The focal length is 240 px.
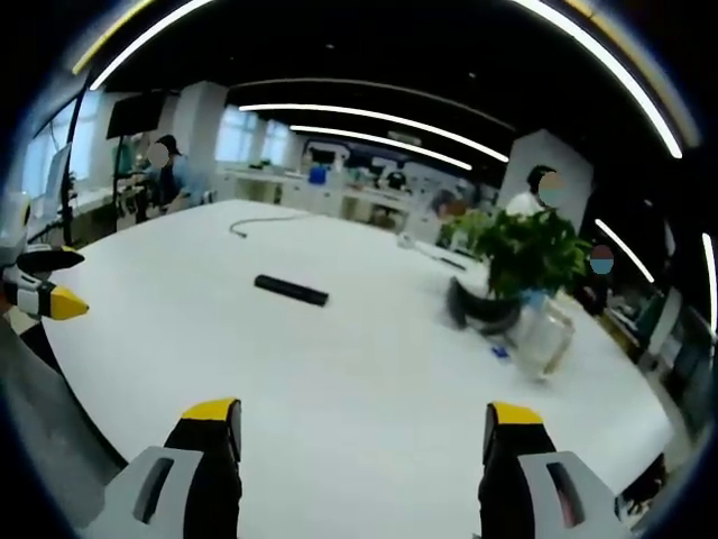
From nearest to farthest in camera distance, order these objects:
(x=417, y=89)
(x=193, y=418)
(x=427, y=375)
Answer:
(x=193, y=418) < (x=427, y=375) < (x=417, y=89)

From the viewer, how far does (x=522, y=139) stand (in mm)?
2158

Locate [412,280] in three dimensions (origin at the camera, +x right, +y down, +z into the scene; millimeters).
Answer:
(141, -25, 635)

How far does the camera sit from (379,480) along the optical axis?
0.17 metres

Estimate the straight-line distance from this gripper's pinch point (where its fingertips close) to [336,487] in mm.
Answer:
135

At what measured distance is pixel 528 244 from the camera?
413 millimetres

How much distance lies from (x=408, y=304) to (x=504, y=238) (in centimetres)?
27.8

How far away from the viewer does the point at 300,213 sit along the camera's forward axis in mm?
1060

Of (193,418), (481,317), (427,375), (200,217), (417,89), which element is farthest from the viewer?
(417,89)

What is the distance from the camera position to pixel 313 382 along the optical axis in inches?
10.72

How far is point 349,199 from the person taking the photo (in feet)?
8.50

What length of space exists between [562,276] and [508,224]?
7.17 inches

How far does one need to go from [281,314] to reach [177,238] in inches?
19.08

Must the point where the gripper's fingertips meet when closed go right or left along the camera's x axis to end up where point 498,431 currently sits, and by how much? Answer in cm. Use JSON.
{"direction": "right", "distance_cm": 4.4}

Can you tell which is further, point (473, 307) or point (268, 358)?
point (473, 307)

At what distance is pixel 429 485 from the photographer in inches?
6.76

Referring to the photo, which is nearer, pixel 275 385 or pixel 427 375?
pixel 275 385

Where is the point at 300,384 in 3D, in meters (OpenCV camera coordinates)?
(-0.073, 0.115, 0.263)

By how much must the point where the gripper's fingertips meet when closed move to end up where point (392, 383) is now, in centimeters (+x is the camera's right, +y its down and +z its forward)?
(3.1, 7.1, 17.1)

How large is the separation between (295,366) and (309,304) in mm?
151

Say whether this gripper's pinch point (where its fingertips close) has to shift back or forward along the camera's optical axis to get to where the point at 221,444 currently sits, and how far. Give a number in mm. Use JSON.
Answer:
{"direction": "back", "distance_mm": 64}

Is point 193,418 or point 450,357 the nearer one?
point 193,418

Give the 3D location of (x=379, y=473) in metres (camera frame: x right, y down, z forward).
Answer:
(0.019, 0.181, 0.181)

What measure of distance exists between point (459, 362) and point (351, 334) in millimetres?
190

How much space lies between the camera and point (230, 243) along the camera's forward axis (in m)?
0.58

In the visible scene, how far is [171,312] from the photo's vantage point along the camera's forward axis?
29.4 centimetres

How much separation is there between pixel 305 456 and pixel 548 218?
62.3cm
